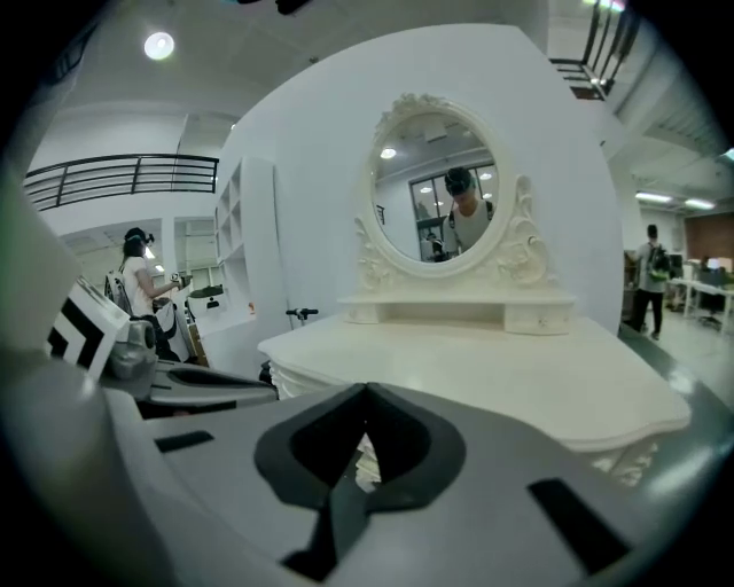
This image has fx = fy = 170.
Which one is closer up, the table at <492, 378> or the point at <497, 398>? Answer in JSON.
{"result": "point at <497, 398>"}

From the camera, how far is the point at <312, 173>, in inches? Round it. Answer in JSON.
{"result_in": 31}

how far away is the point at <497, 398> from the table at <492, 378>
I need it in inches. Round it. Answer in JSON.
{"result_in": 2}

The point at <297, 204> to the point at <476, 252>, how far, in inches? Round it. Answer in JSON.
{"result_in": 37}

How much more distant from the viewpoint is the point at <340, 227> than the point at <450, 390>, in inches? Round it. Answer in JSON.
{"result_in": 20}

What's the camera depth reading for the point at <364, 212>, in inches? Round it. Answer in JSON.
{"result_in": 26}

